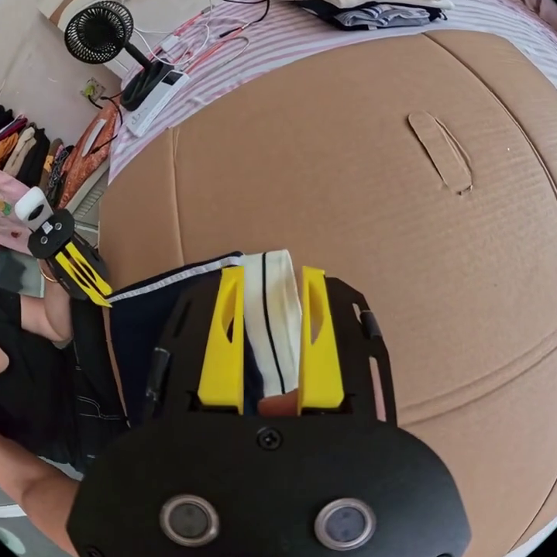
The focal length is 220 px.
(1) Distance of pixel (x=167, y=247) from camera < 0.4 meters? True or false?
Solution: false
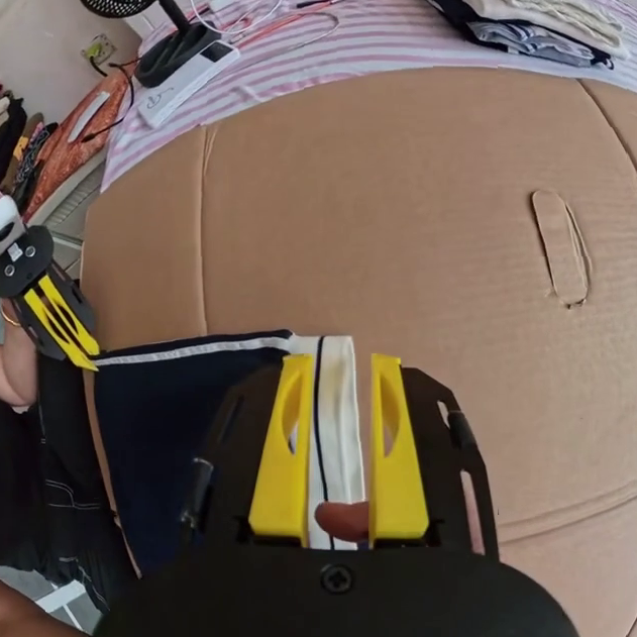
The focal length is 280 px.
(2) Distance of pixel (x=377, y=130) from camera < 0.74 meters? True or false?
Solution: true
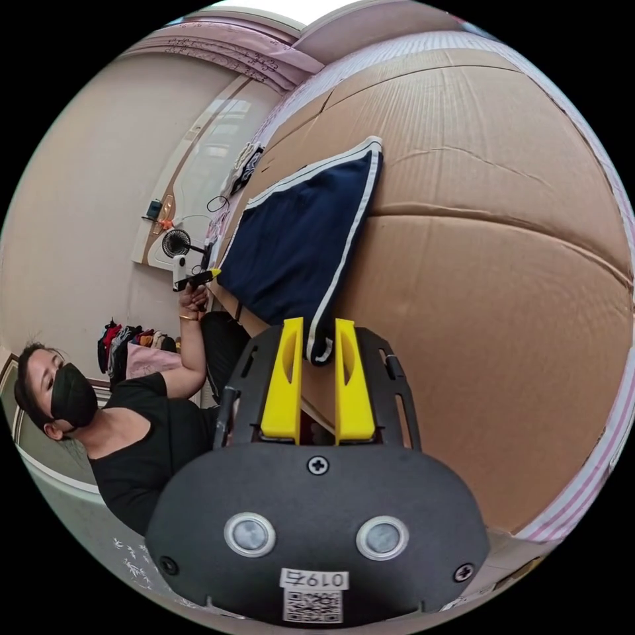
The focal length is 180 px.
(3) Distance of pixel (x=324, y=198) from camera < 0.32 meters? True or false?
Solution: false
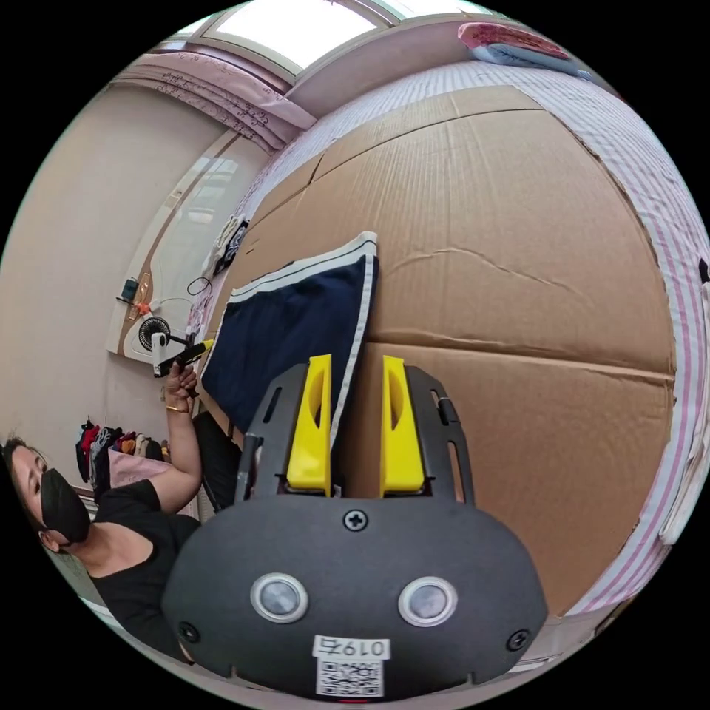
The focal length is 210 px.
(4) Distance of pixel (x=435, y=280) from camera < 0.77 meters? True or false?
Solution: true
